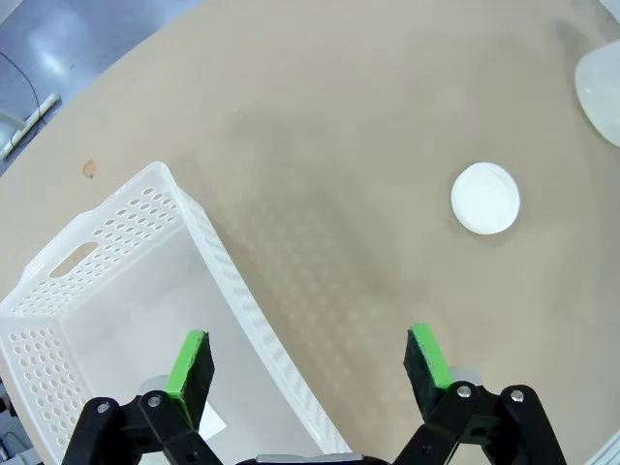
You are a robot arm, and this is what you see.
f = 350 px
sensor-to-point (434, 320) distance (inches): 9
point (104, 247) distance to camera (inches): 9
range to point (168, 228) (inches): 10
